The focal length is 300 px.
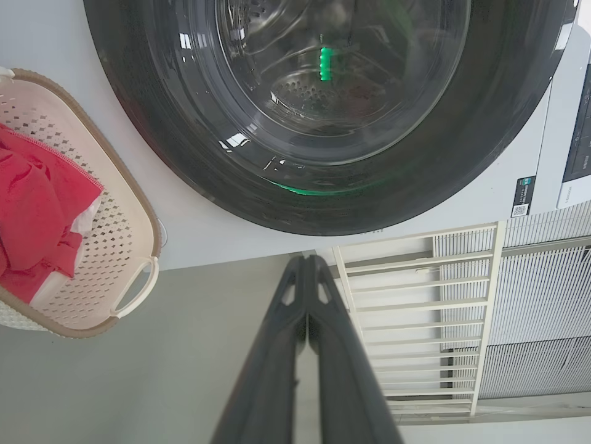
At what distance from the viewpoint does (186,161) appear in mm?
379

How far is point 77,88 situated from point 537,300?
7.299ft

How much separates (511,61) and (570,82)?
10.7 centimetres

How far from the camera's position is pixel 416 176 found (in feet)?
1.19

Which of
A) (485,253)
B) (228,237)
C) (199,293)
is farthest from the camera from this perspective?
(485,253)

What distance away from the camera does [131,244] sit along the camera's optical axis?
473mm

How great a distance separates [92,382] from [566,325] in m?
2.42

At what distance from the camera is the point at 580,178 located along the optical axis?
1.258 feet

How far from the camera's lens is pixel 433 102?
33.4 centimetres

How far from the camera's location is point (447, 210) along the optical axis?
0.42 metres

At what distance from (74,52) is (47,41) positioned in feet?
0.11

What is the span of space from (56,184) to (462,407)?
2.76 m

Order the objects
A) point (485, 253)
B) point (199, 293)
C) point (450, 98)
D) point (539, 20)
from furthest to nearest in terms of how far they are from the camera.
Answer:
point (485, 253) > point (199, 293) > point (450, 98) > point (539, 20)

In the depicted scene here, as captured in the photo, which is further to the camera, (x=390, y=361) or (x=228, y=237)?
(x=390, y=361)

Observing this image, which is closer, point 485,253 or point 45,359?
point 45,359

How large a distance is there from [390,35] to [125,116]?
345 mm

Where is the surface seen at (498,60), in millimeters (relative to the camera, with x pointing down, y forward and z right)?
(-161, 281, 204)

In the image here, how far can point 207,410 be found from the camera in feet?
2.40

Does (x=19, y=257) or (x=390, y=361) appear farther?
(x=390, y=361)

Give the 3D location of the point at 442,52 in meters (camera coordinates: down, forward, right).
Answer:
(-0.185, 0.312, 0.161)

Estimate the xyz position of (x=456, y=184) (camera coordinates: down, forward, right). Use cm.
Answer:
(-4.5, 35.1, 19.4)

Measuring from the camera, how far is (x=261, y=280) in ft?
3.83

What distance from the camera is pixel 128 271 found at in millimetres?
443
